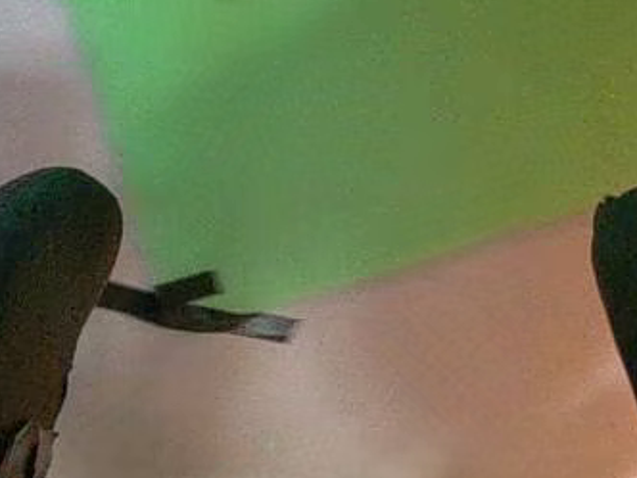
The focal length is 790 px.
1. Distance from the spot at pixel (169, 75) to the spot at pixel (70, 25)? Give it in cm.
4.7
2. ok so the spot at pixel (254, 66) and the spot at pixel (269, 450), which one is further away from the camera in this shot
spot at pixel (269, 450)
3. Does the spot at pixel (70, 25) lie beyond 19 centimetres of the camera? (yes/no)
Yes.
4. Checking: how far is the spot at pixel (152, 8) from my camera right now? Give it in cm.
30.3
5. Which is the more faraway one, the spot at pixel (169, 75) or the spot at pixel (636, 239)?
spot at pixel (169, 75)
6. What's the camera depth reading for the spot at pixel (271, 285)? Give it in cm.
41.8
